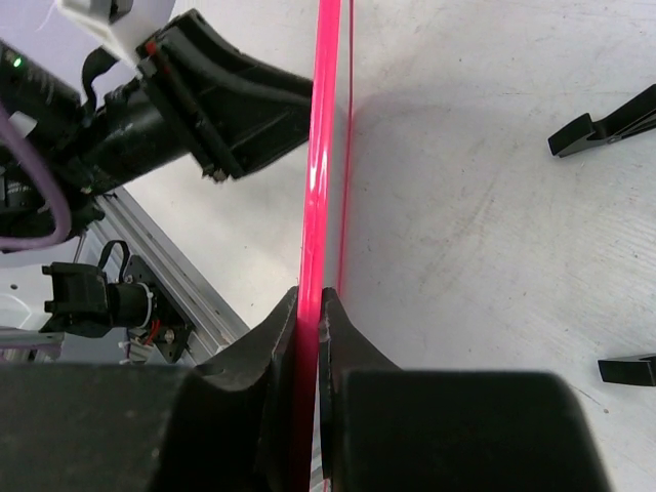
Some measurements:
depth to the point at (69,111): 26 cm
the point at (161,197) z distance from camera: 62 cm
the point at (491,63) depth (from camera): 32 cm
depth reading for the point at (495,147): 31 cm
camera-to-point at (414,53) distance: 36 cm
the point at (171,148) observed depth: 29 cm
